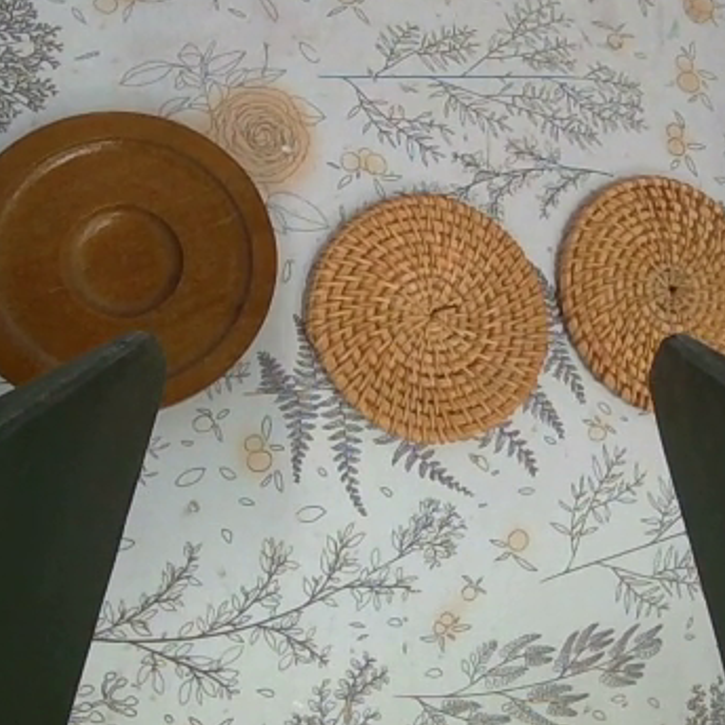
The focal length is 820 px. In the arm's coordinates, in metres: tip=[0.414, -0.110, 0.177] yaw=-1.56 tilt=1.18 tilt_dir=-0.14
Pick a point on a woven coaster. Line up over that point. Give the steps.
Woven coaster: pixel (426, 306)
Spot straight below the gripper: (260, 418)
Offset right in the picture ≈ 0.062 m
Offset up in the picture ≈ 0.044 m
Picture right, in the arm's axes = (cos(yaw), sin(yaw)) = (cos(-1.56), sin(-1.56)) = (0.011, -1.000)
Picture up, in the arm's axes = (-sin(yaw), cos(yaw)) = (1.000, 0.011)
Move = offset right × picture right + offset up × picture up = 0.062 × (0.011, -1.000) + 0.044 × (1.000, 0.011) = (0.045, -0.062) m
Target = tip + move = (0.414, -0.110) + (0.045, -0.062) = (0.459, -0.172) m
Distance to move = √(0.045² + (-0.062)²) = 0.077 m
Lined up to begin with (within 0.02 m)? 0.077 ≥ 0.02, so no
